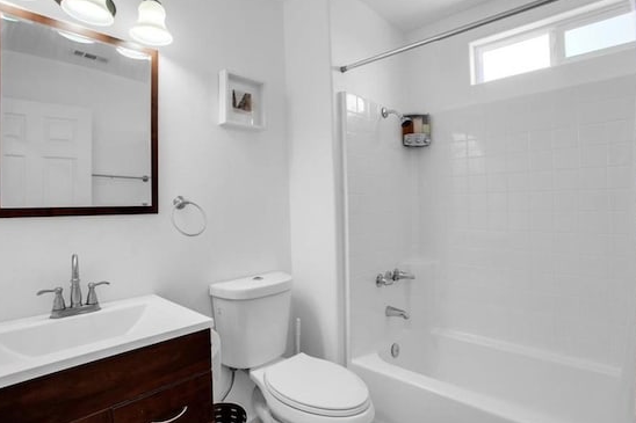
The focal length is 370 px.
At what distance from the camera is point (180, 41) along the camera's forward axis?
1.74m

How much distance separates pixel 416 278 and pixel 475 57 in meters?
1.57

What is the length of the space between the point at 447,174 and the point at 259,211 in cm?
136

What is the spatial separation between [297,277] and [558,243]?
5.04 ft

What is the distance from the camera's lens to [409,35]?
2.79 metres

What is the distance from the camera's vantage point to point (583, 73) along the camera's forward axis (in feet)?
6.89

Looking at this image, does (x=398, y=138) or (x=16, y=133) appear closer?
(x=16, y=133)

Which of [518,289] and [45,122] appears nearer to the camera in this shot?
[45,122]

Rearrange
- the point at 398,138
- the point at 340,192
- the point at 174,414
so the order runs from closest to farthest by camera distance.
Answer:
the point at 174,414 → the point at 340,192 → the point at 398,138

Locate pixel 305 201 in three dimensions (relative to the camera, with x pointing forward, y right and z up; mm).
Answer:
(2197, -76, 64)

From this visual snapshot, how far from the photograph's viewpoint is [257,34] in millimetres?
2117

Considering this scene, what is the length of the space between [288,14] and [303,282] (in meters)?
1.66

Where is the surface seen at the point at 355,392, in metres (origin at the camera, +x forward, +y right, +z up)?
(1.54, 0.15, -0.74)

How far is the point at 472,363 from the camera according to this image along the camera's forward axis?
93.4 inches

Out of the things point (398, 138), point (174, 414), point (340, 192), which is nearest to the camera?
point (174, 414)

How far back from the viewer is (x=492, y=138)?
241cm

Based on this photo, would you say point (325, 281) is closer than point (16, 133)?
No

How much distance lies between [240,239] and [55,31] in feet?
3.99

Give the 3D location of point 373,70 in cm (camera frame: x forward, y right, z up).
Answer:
(241, 36, 93)

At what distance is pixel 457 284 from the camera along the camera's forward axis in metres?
2.55

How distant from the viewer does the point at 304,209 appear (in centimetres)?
221

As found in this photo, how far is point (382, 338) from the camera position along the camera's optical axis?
2.29m

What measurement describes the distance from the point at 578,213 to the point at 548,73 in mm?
836
